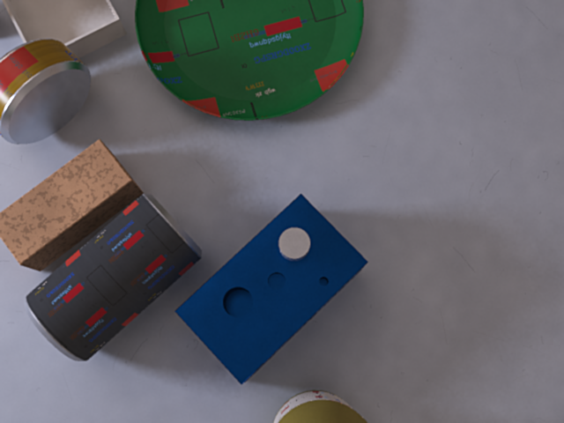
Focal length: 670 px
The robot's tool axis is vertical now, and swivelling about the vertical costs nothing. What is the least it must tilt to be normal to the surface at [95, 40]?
90 deg.
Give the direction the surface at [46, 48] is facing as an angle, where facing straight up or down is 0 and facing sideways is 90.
43 deg.
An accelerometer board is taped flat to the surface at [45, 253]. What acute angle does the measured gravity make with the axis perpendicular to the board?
90 deg.
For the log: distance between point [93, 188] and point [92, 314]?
10 centimetres.
